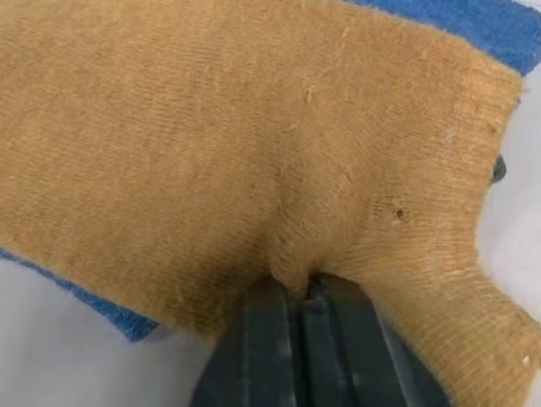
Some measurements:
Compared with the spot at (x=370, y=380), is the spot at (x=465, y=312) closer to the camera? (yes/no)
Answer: no
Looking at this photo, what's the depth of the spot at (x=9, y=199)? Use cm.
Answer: 9.4 cm
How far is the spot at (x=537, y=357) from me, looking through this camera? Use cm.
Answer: 9.1 cm
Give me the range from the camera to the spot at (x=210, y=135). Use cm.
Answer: 10.2 cm
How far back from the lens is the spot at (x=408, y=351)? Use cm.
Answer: 6.7 cm
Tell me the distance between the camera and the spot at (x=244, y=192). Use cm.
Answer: 9.8 cm
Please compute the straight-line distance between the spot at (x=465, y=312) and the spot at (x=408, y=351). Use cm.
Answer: 3.1 cm
